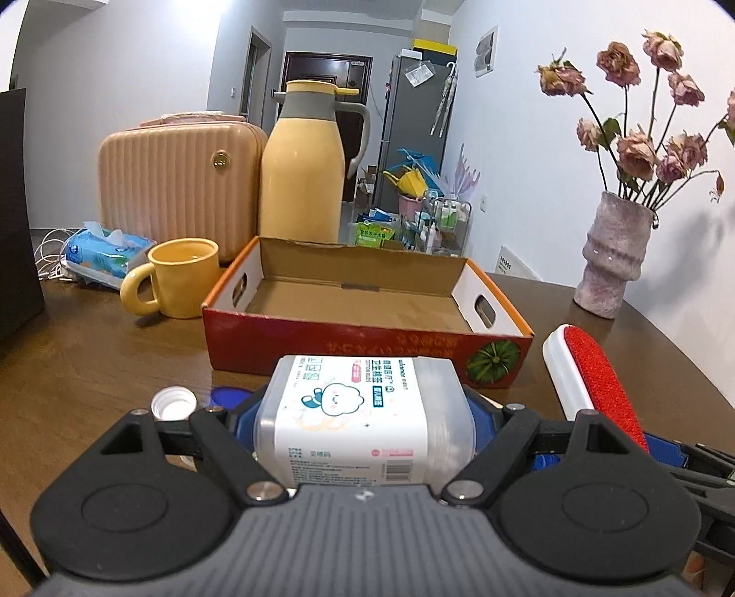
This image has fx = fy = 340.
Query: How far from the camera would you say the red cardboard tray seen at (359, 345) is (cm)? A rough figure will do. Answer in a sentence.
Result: The z-distance from the camera to the red cardboard tray seen at (359, 345) is 31 cm.
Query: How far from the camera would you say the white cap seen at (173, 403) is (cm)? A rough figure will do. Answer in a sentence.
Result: The z-distance from the camera to the white cap seen at (173, 403) is 25 cm.
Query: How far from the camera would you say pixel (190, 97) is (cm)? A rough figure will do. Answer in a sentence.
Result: The z-distance from the camera to pixel (190, 97) is 207 cm.
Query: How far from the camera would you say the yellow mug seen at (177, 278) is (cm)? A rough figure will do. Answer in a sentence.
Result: The z-distance from the camera to the yellow mug seen at (177, 278) is 36 cm.
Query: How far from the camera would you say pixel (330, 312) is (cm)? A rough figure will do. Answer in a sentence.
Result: The z-distance from the camera to pixel (330, 312) is 45 cm.
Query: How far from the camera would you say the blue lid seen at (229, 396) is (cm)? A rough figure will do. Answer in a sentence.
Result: The z-distance from the camera to the blue lid seen at (229, 396) is 25 cm.
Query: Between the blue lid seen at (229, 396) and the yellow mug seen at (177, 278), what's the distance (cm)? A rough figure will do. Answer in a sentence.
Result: The actual distance between the blue lid seen at (229, 396) and the yellow mug seen at (177, 278) is close to 19 cm.
